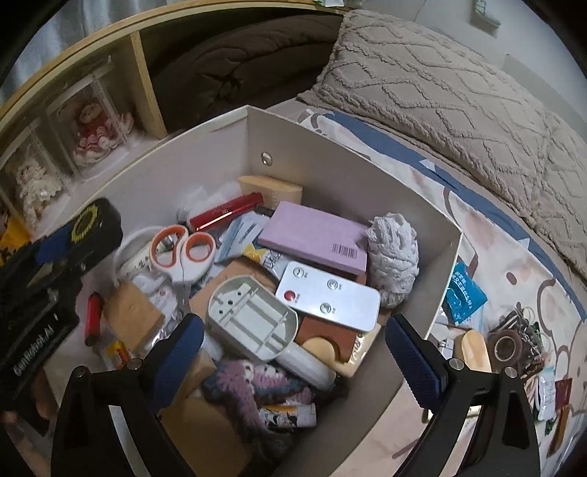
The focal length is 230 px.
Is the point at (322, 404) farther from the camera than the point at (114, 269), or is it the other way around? the point at (114, 269)
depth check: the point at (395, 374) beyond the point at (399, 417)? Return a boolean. false
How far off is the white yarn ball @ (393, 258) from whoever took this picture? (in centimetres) 17.0 cm
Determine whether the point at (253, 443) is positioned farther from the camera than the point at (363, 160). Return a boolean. false
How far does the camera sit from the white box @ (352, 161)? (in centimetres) 18.8 cm
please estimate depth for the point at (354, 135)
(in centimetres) 35.6 cm
